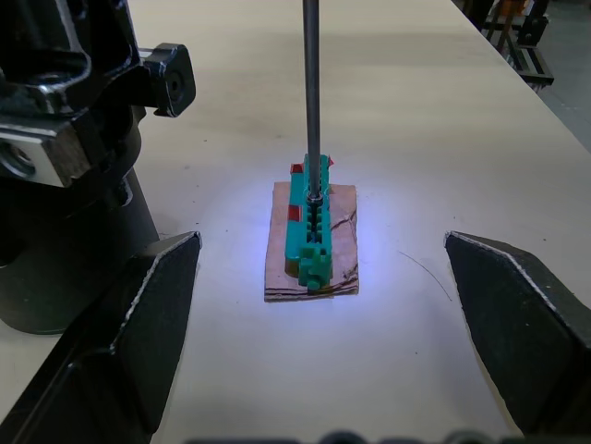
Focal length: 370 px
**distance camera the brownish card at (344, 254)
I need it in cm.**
11.1 centimetres

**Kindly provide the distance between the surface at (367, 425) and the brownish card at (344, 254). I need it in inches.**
1.9 inches

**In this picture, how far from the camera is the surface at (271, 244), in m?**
0.115 metres

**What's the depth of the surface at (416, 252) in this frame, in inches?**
4.5 inches

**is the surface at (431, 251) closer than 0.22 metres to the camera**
yes

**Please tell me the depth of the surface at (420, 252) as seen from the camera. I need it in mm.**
115 millimetres

